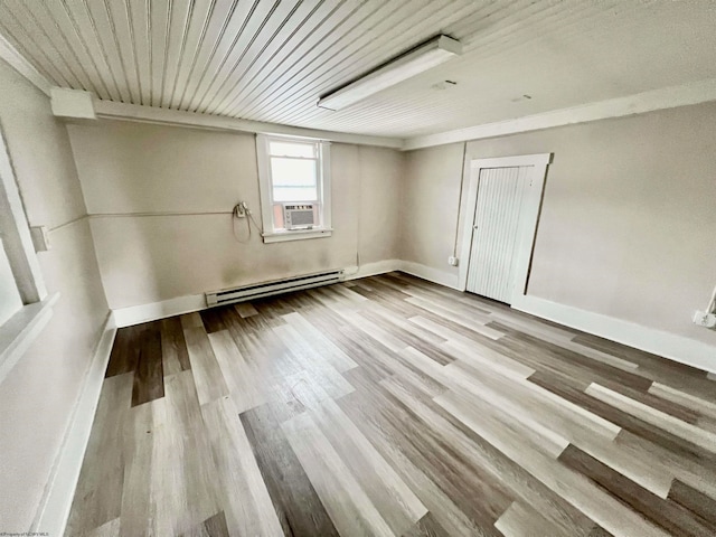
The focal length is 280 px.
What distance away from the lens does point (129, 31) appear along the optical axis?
1458mm

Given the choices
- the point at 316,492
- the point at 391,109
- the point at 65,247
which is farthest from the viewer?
the point at 391,109

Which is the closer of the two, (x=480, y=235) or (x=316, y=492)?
(x=316, y=492)

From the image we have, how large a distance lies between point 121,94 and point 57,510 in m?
2.95

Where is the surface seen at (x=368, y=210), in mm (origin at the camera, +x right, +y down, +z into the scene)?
(184, -996, 4754)

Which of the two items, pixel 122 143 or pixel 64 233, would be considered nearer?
pixel 64 233

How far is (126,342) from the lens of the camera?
272cm

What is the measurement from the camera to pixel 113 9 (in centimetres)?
128

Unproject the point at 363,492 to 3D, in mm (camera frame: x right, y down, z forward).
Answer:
(25, 1129, 1384)

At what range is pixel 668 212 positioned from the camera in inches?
95.0

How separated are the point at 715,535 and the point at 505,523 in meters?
0.94

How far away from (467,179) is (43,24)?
4.08 m

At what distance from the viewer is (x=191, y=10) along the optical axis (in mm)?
1298

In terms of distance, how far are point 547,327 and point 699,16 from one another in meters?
2.66

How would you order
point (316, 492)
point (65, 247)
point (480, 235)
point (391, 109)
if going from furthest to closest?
point (480, 235) > point (391, 109) > point (65, 247) > point (316, 492)

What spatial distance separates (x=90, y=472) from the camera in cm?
146

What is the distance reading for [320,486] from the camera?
1.41m

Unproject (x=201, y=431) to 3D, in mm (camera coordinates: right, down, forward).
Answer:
(-981, 1024, 1729)

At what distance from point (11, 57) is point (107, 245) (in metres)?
1.76

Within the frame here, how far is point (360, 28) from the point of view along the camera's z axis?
143cm

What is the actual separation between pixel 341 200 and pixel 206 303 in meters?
2.44

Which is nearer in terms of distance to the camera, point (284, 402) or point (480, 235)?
point (284, 402)

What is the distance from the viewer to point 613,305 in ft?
9.23
